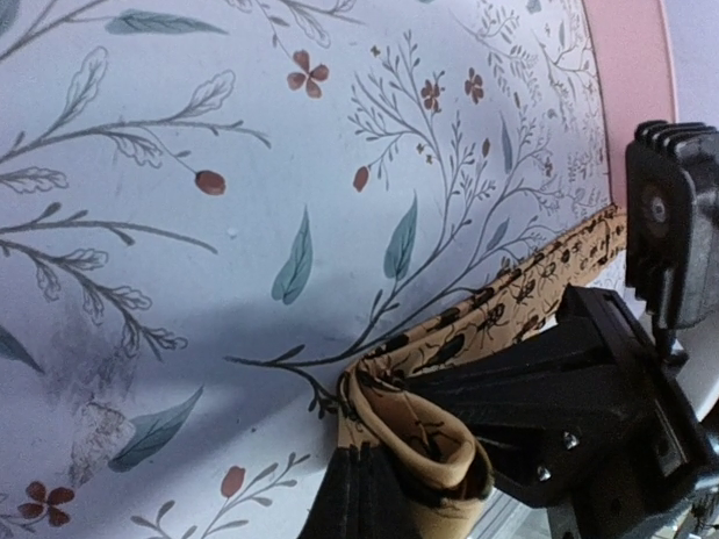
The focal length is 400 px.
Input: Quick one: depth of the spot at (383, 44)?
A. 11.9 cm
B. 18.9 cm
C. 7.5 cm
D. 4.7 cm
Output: A. 11.9 cm
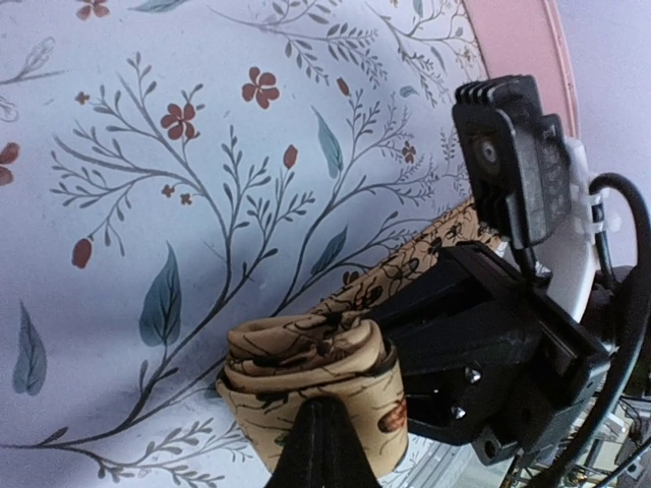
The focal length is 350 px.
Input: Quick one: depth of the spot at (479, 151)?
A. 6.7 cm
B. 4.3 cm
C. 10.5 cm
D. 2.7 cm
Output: C. 10.5 cm
